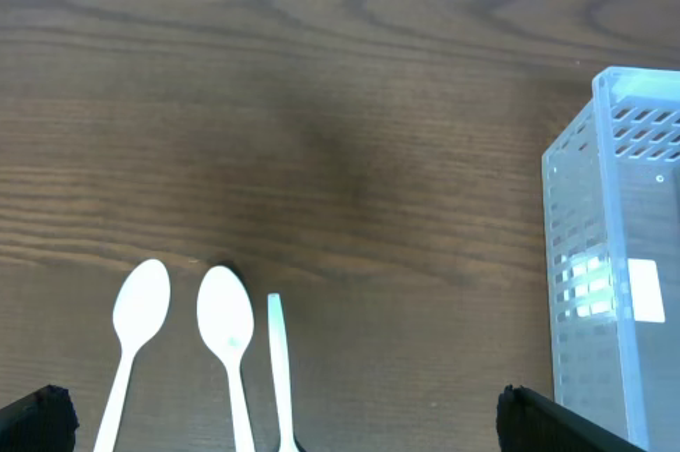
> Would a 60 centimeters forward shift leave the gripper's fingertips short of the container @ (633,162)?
no
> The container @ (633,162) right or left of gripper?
right
